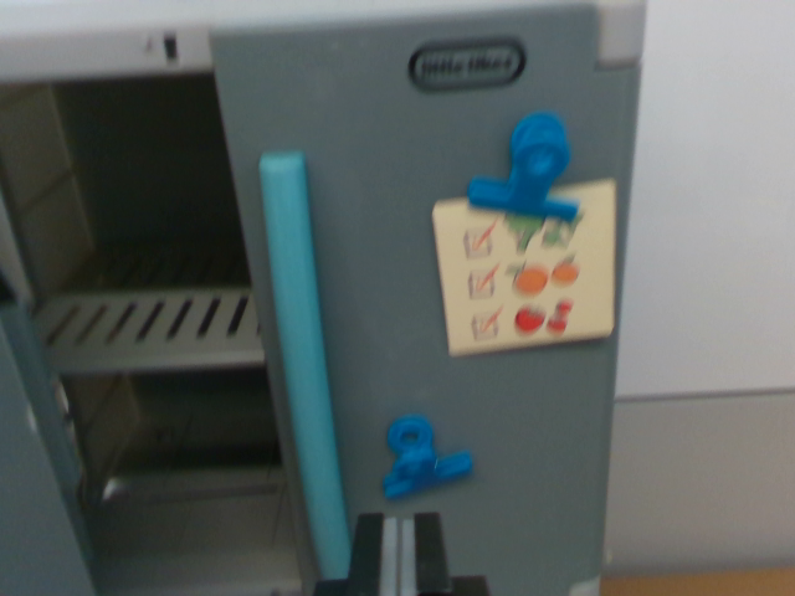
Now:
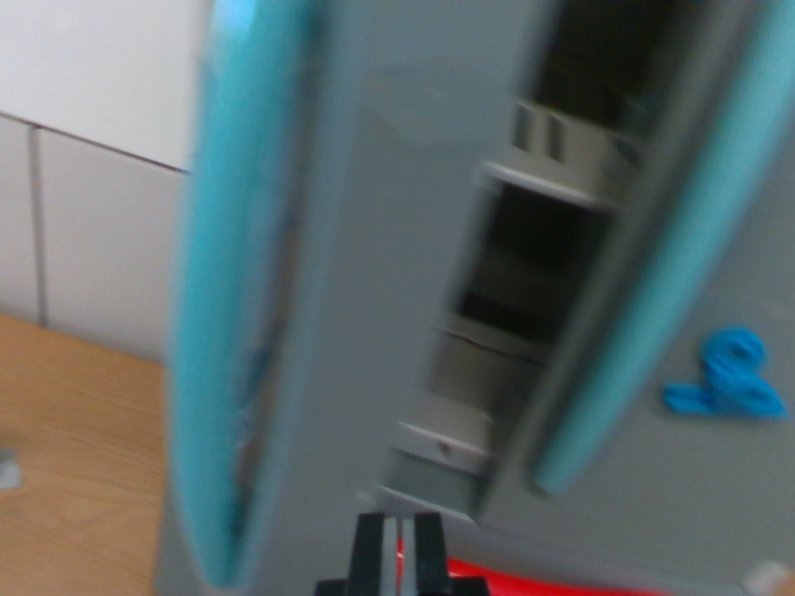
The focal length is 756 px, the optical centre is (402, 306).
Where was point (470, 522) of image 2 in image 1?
out of view
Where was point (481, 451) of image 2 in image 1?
[298, 581]
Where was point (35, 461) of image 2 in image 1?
out of view
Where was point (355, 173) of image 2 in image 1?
out of view
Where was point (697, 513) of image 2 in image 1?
[475, 572]
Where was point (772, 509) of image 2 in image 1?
[531, 547]
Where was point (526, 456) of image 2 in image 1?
[311, 576]
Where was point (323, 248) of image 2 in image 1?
out of view
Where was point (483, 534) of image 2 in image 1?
out of view
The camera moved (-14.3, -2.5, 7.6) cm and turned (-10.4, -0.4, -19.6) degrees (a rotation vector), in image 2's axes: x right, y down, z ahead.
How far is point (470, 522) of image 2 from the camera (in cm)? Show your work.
Same point in image 1: out of view, so can't triangulate
Depth ≈ 40.7 cm
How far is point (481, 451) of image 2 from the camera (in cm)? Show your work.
Same point in image 1: (298, 581)
Lens distortion: small
Without the rotation = (298, 581) rotated by (10.4, 0.4, 19.6) degrees = (248, 389)
Disparity in x = 248 - 481 = -233 px
Pixels from centre = 248 - 402 = -154 px
Depth = (focal length * move right - pixels from centre * move ahead) / disparity = (756 * (-14.3) - (-154) * 7.6) / (-233) = (-10810.8 - (-1170.4)) / (-233) = -9640.4 / (-233) = 41.4 cm
